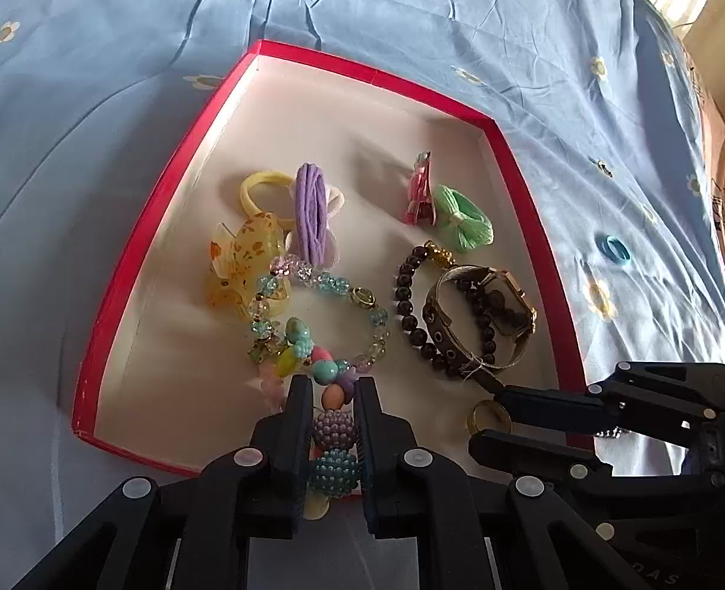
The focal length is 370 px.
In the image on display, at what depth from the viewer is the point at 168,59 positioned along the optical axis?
0.247m

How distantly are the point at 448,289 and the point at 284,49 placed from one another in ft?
0.717

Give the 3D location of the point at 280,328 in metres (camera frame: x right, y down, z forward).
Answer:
(-0.033, 0.014, 0.143)

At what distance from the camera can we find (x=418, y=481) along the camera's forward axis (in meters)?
0.074

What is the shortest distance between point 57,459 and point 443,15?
0.582m

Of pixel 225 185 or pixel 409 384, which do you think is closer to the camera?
pixel 409 384

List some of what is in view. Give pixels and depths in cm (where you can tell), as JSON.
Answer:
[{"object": "yellow hair tie", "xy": [264, 189]}, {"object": "chunky pastel bead bracelet", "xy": [330, 427]}, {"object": "amber clip", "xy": [237, 261], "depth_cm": 12.7}, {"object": "purple hair tie", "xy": [314, 207]}, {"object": "ring", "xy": [471, 418]}, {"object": "green bow", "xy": [463, 219], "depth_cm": 20.1}]

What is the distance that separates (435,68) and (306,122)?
0.727ft

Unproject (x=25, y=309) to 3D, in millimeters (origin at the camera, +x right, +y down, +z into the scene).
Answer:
(-135, 6, 101)

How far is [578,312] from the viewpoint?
0.729 feet

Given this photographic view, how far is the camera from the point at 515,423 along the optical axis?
0.159 m

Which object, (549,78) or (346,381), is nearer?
(346,381)

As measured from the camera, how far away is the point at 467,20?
398 millimetres

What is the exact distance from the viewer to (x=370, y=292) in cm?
17.0

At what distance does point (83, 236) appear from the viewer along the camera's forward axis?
12.6 centimetres

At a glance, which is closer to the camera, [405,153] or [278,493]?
[278,493]

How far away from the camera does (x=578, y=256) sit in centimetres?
26.7

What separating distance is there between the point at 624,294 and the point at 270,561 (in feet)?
1.069
